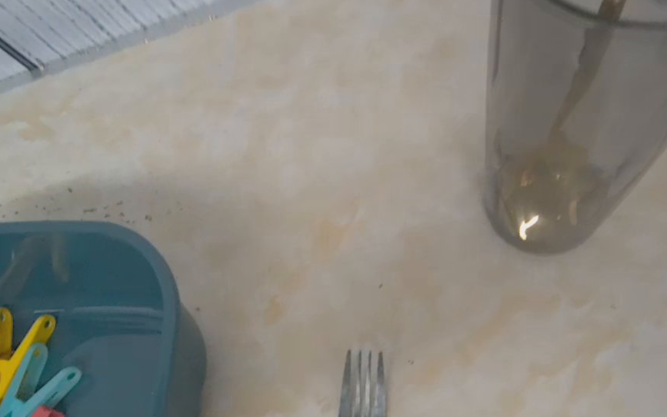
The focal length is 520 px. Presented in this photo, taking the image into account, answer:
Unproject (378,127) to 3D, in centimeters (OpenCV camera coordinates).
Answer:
(2.7, -4.1, 31.9)

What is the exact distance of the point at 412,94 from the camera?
32.6 centimetres

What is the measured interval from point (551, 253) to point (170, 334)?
186 millimetres

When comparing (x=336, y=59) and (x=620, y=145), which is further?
(x=336, y=59)

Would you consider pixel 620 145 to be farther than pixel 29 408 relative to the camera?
No

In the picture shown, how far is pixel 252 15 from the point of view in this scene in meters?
0.386

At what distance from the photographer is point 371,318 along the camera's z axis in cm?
26.1

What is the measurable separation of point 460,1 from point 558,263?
176 millimetres

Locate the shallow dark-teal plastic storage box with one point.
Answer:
(168,354)

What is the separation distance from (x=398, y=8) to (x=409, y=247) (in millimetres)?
160

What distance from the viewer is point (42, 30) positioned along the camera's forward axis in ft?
1.305

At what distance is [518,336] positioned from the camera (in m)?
0.243

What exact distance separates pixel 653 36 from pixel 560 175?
0.068 metres

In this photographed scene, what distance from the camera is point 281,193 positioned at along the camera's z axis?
0.308m

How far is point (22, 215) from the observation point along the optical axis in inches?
13.26

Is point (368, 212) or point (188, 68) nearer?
point (368, 212)

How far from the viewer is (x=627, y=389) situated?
0.222 meters

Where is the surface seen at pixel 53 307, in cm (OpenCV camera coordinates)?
(-15.9, 5.4, 29.4)
